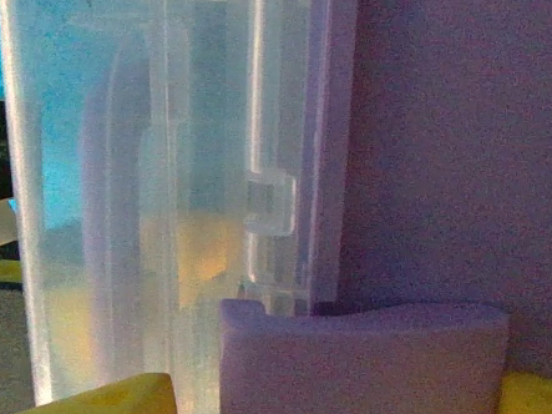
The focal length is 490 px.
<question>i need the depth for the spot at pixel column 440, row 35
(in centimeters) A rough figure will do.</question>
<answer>The depth is 8 centimeters.</answer>
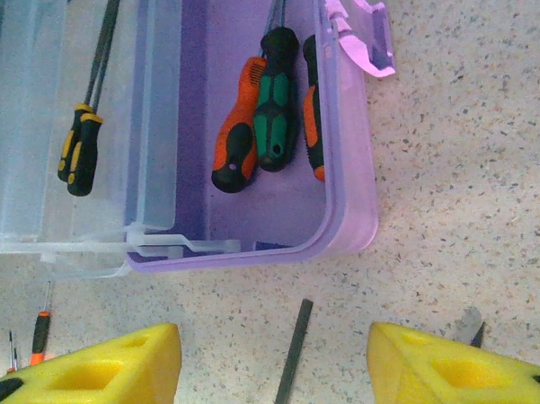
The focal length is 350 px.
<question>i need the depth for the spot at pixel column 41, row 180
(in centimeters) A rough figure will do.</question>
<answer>The depth is 25 centimeters.</answer>
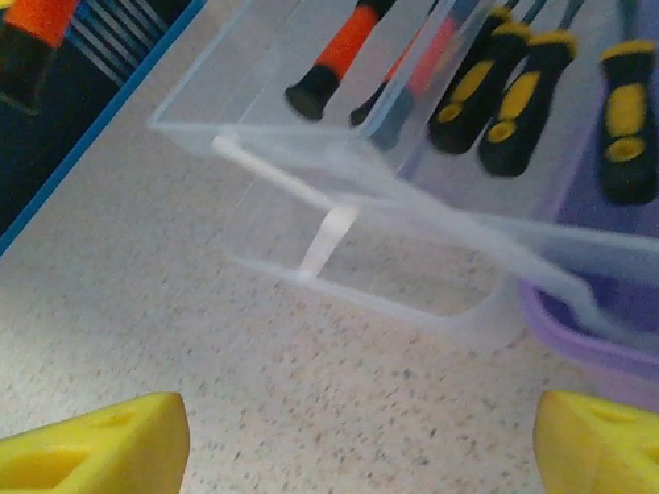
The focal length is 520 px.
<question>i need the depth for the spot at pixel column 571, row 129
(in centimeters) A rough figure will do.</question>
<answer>The depth is 17 centimeters.</answer>
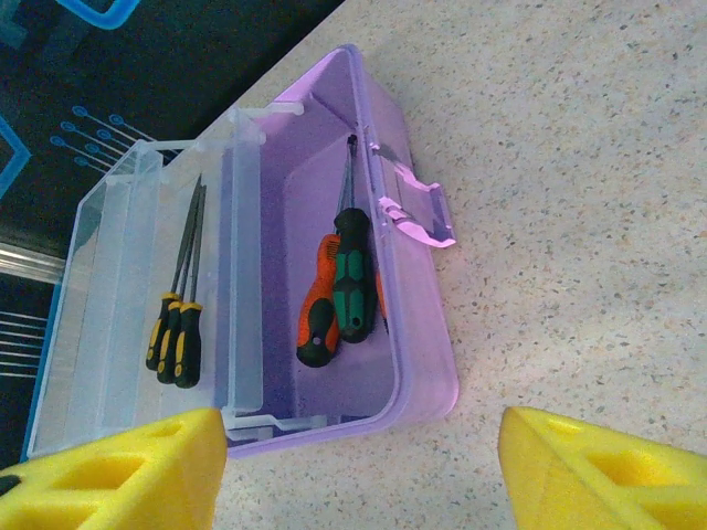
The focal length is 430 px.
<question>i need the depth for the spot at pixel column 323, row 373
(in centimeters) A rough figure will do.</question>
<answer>The depth is 32 centimeters.</answer>
